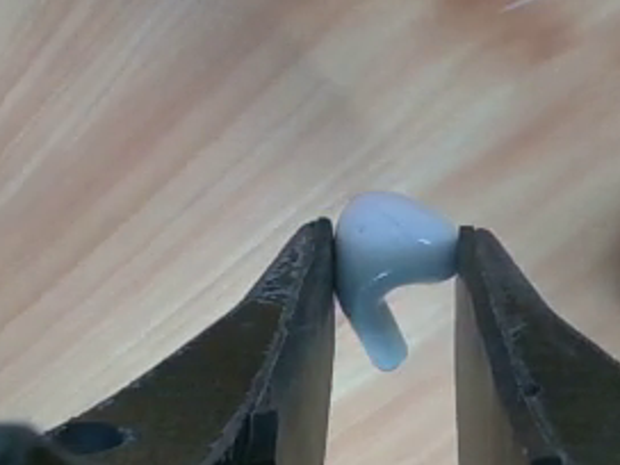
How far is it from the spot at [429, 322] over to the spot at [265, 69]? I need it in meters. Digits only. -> 0.068
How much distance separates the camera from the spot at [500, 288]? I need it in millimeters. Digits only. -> 115
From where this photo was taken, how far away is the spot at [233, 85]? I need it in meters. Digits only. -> 0.203
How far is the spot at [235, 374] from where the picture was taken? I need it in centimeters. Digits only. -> 9.3
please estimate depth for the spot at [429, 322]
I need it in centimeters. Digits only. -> 22.3
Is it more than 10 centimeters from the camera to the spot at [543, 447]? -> nope
